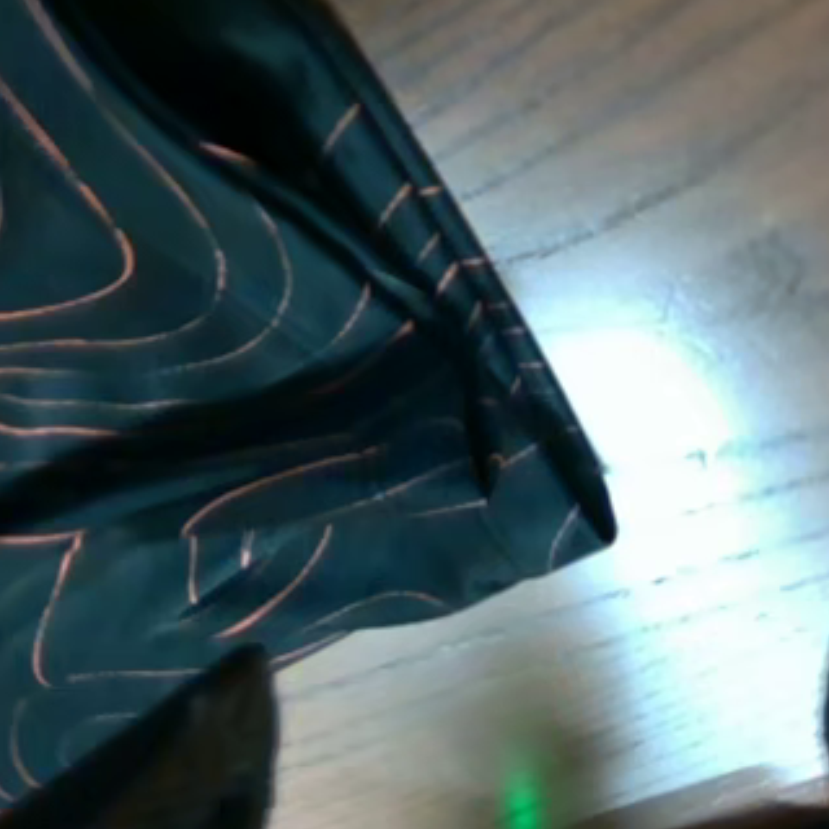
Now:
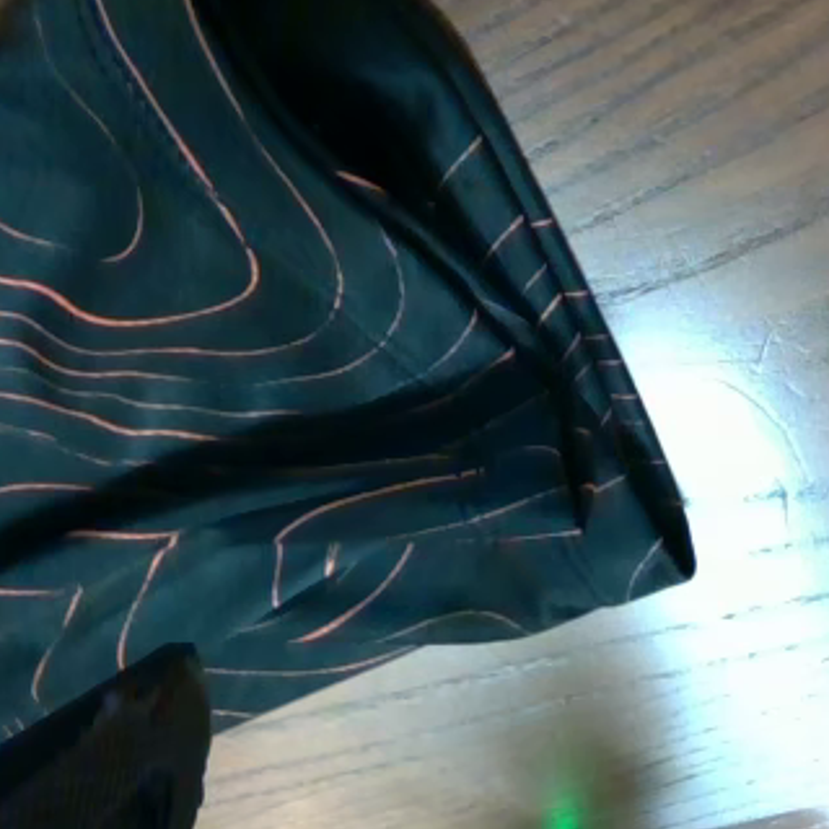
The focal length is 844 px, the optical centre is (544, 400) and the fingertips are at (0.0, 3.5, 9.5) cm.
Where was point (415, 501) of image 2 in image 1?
[317, 482]
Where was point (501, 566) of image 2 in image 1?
[420, 543]
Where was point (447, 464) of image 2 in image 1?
[350, 443]
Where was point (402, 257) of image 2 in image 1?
[283, 232]
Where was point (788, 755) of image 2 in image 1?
[731, 714]
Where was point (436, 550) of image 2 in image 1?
[354, 532]
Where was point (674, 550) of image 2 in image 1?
[593, 516]
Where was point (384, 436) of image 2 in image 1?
[287, 419]
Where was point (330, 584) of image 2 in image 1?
[249, 574]
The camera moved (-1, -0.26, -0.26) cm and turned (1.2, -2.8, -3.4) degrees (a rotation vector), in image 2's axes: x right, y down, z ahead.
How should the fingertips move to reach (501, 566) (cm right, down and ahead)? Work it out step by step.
Match in image 1: (420, 543)
Lens distortion: small
Without the rotation = (420, 543) rotated by (-1.2, 2.8, 3.4) degrees = (453, 554)
Parallax in x = 453 − 501 = -48 px
Pixels from centre = 453 − 544 = -91 px
Depth = (focal length × move right − pixels from centre × move ahead) / parallax = (844 × (-1) − (-91) × (-0.26)) / (-48) = (-844 − 23.66) / (-48) = -867.66 / (-48) = 18.1 cm
Right of the camera = (x − centre x) × depth / focal length = (501 − 544) × 18.1 / 844 = -0.9 cm
Down from the camera = (y − centre y) × depth / focal length = (566 − 400) × 18.1 / 844 = 3.6 cm
Offset = (right, down, depth) − fingertips = (-0.9, 3.6, 18.1) − (0.0, 3.5, 9.5) = (-0.9, 0.1, 8.6) cm
If I closed now, would that point be between the fingertips? no
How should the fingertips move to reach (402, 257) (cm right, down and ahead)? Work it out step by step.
Match in image 1: (283, 232)
Lens distortion: small
Without the rotation = (283, 232) rotated by (-1.2, 2.8, 3.4) degrees = (338, 239)
Parallax in x = 338 − 402 = -64 px
Pixels from centre = 338 − 544 = -206 px
Depth = (focal length × move right − pixels from centre × move ahead) / parallax = (844 × (-1) − (-206) × (-0.26)) / (-64) = (-844 − 53.56) / (-64) = -897.56 / (-64) = 14.0 cm
Right of the camera = (x − centre x) × depth / focal length = (402 − 544) × 14.0 / 844 = -2.4 cm
Down from the camera = (y − centre y) × depth / focal length = (257 − 400) × 14.0 / 844 = -2.4 cm
Offset = (right, down, depth) − fingertips = (-2.4, -2.4, 14.0) − (0.0, 3.5, 9.5) = (-2.4, -5.9, 4.5) cm
If I closed now, would that point be between the fingertips? no
